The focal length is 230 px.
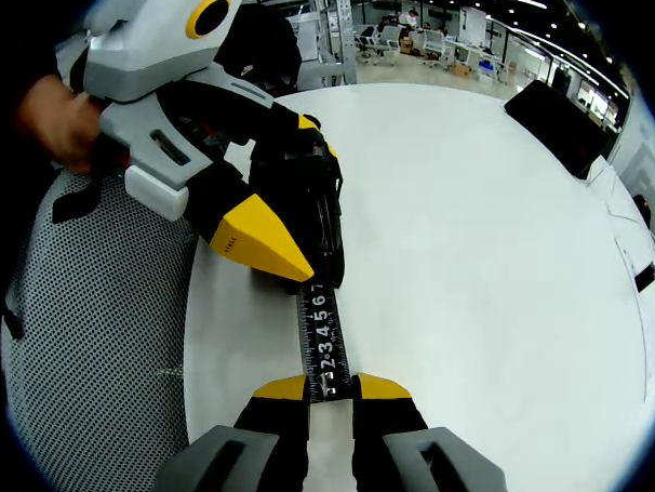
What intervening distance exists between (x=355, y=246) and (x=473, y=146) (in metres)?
0.223

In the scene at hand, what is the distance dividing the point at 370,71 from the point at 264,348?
3.166 metres

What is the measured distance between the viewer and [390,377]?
0.117 meters

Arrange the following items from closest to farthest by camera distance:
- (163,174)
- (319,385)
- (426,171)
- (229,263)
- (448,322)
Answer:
(163,174)
(319,385)
(448,322)
(229,263)
(426,171)

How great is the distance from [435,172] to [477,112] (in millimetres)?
250

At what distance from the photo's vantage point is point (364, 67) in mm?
2325

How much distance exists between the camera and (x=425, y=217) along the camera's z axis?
176 mm

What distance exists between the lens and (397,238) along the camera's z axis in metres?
0.169

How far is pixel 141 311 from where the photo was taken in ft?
0.463

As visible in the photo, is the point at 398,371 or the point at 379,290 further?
the point at 379,290

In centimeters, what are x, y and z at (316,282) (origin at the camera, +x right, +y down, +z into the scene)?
(-0.7, 2.2, 13.4)

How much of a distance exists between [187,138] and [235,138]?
7.4 cm

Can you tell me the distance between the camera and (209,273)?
0.565 feet

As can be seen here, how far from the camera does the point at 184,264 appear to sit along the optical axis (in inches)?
7.83

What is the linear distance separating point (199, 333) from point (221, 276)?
0.049 metres

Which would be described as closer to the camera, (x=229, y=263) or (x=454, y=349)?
(x=454, y=349)

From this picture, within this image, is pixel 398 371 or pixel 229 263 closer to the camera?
pixel 398 371

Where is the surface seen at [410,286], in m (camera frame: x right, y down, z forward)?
(0.056, 0.027, 0.147)

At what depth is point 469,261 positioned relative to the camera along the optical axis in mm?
151

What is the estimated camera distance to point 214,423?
10.6 centimetres

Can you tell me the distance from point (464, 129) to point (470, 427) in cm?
34.9

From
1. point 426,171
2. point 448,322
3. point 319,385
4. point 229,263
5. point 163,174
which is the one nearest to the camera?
point 163,174

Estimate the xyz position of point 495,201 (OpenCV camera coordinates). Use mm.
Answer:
(167, -47, 181)
